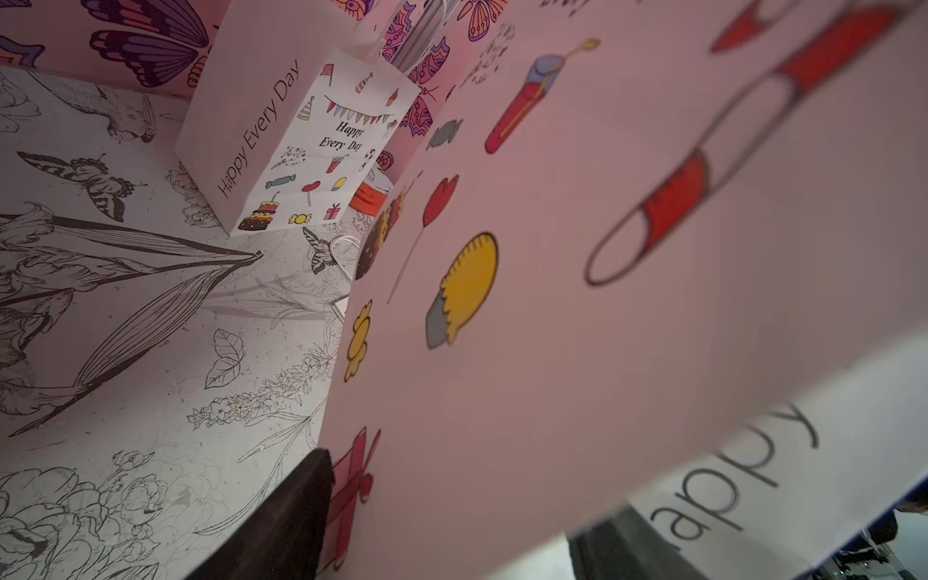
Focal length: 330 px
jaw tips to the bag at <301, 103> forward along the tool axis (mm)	323
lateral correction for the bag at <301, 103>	left
